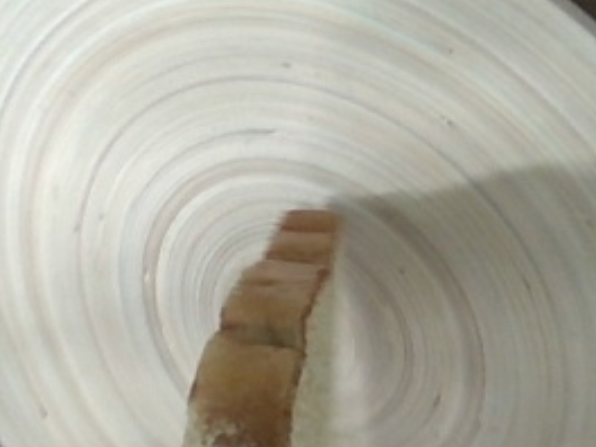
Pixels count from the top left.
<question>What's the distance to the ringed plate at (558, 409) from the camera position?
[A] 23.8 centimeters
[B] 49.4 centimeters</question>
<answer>[A]</answer>
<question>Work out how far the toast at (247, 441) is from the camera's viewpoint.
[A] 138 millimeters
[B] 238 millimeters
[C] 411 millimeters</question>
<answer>[A]</answer>
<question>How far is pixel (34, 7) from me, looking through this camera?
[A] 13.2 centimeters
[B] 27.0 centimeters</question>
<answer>[B]</answer>
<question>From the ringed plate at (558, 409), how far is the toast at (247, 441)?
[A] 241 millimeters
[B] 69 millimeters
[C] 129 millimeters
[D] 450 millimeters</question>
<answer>[C]</answer>
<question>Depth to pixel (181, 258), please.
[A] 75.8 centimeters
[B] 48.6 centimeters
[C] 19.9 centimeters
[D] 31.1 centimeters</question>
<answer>[D]</answer>
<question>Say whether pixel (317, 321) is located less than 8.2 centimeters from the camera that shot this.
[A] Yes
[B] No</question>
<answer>[B]</answer>
